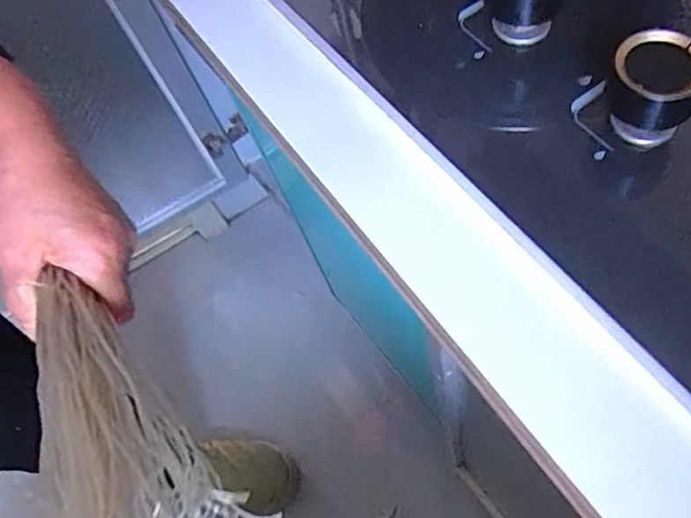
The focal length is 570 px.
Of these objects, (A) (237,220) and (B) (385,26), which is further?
(A) (237,220)

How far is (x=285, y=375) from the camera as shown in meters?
1.136

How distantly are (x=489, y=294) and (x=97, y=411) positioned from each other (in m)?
0.188

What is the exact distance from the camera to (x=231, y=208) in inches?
46.97

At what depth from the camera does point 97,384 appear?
27.8 centimetres

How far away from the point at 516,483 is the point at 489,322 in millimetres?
615

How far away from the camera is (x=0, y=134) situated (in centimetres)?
33.5

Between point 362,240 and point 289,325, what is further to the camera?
point 289,325

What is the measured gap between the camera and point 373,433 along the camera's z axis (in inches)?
41.47

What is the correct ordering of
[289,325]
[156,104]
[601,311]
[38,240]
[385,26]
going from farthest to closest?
[289,325] → [156,104] → [385,26] → [38,240] → [601,311]

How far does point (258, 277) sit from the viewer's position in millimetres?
1190

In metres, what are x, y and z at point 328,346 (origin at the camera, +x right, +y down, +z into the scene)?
(-0.026, 0.171, 1.110)

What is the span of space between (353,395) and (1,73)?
84.6 cm

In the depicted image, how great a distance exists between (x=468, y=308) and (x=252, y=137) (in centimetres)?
81.9

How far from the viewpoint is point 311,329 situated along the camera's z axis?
1.132 meters

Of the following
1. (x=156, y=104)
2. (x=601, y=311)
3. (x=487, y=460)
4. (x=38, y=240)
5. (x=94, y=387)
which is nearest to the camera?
(x=601, y=311)

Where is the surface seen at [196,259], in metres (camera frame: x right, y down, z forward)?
(-0.298, 0.005, 1.247)

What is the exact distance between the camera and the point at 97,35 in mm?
863

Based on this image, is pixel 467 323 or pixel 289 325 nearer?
pixel 467 323

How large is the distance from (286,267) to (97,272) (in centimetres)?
82.6

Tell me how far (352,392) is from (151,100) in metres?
0.603

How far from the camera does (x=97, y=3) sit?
2.668ft

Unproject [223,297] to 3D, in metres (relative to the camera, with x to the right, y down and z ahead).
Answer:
(-0.239, 0.083, 1.220)
